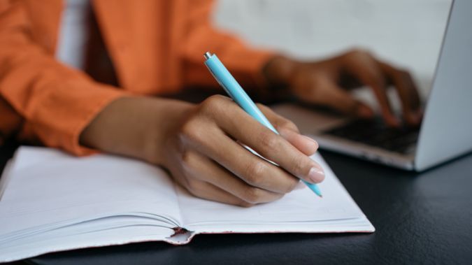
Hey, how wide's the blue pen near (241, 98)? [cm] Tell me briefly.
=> Roughly 0.9 centimetres.
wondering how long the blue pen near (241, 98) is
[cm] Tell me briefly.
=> Around 13.2 centimetres long.
